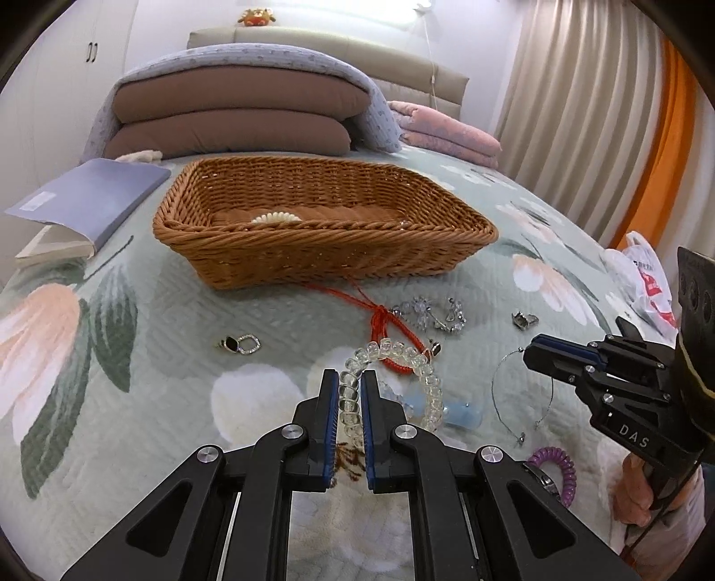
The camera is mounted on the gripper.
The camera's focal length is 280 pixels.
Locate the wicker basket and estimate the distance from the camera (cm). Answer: (x=250, y=264), 17.0 centimeters
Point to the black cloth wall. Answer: black cloth wall not visible
